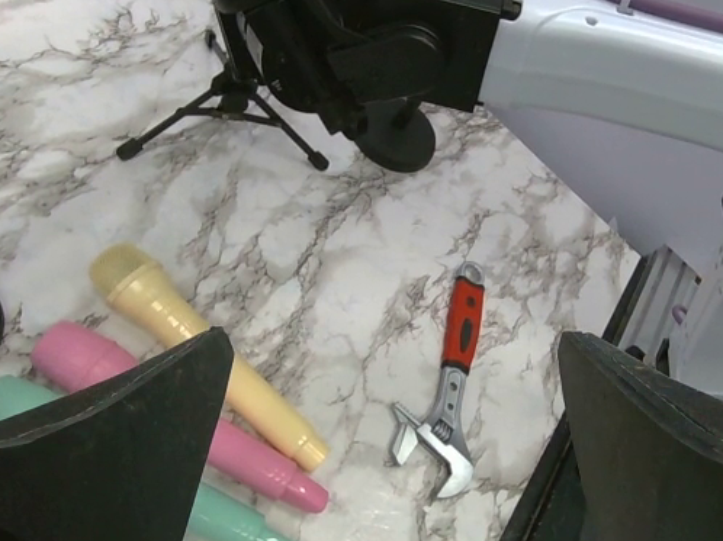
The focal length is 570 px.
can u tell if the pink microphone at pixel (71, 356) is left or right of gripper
left
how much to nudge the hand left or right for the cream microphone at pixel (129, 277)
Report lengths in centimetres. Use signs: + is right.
-21.1
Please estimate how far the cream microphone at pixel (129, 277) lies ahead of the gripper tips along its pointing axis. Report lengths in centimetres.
18.8
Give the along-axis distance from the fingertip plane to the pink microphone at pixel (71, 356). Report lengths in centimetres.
12.4
